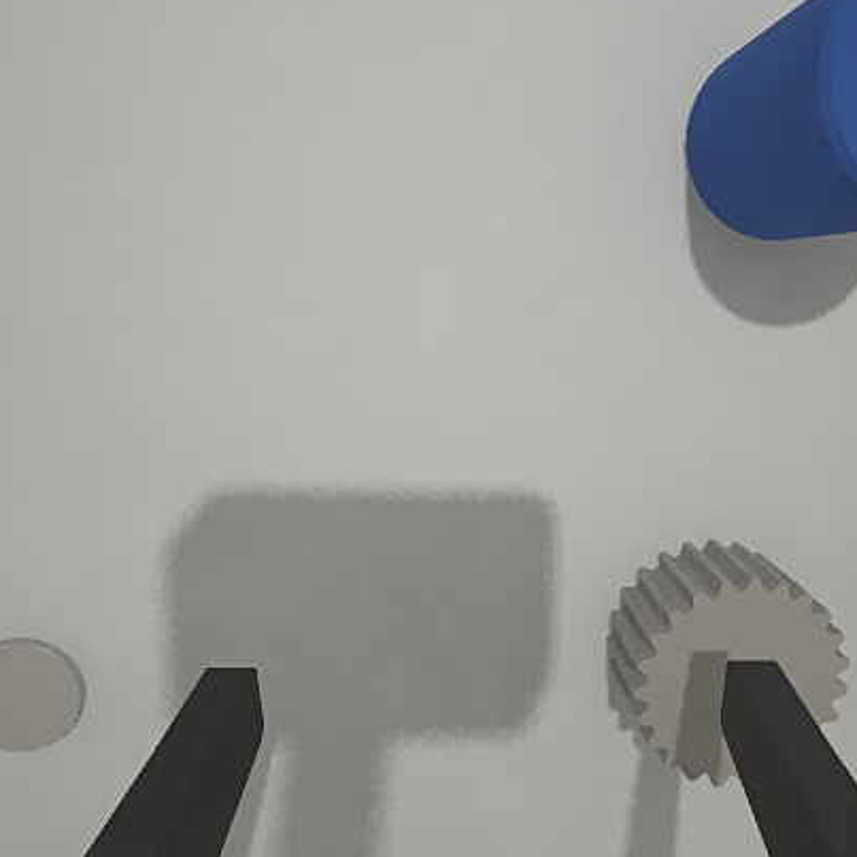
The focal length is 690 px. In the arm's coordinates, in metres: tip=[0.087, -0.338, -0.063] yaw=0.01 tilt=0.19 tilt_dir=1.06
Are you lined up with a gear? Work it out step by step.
Gear: at (700, 645)
Going straight down, the gripper lands at: (479, 606)
Error right in the picture ≈ 0.036 m
Error up in the picture ≈ 0.000 m
Picture right, in the arm's axes = (cos(yaw), sin(yaw)) = (cos(0.01), sin(0.01)) = (1.000, 0.010)
Picture up, in the arm's axes = (-sin(yaw), cos(yaw)) = (-0.010, 1.000)
Move = error right × picture right + error up × picture up = 0.036 × (1.000, 0.010) + 0.000 × (-0.010, 1.000) = (0.036, 0.000) m
Target = tip + move = (0.087, -0.338) + (0.036, 0.000) = (0.123, -0.338) m
Length of the move = √(0.036² + 0.000²) = 0.036 m
Lined up (within 0.02 m)? 0.036 ≥ 0.02, so no
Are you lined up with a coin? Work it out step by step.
Coin: at (20, 694)
Going straight down, the gripper lands at: (479, 606)
Error right in the picture ≈ -0.080 m
Error up in the picture ≈ -0.010 m
Picture right, in the arm's axes = (cos(yaw), sin(yaw)) = (cos(0.01), sin(0.01)) = (1.000, 0.010)
Picture up, in the arm's axes = (-sin(yaw), cos(yaw)) = (-0.010, 1.000)
Move = error right × picture right + error up × picture up = -0.080 × (1.000, 0.010) + (-0.010) × (-0.010, 1.000) = (-0.080, -0.011) m
Target = tip + move = (0.087, -0.338) + (-0.080, -0.011) = (0.007, -0.349) m
Length of the move = √((-0.080)² + (-0.011)²) = 0.081 m
Lined up (within 0.02 m)? 0.081 ≥ 0.02, so no
